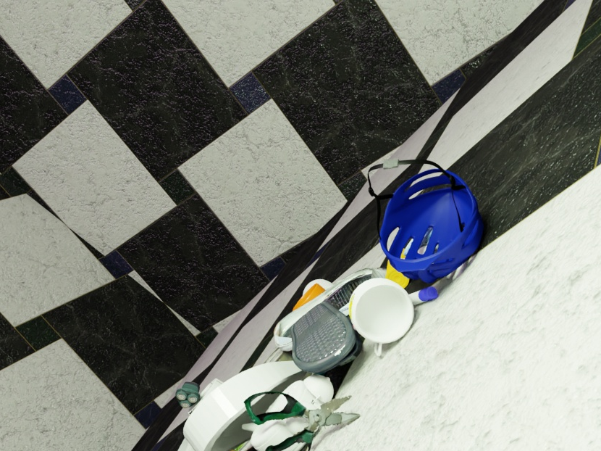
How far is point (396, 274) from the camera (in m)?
1.220
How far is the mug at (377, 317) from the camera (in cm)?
100.3
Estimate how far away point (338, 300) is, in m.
1.248
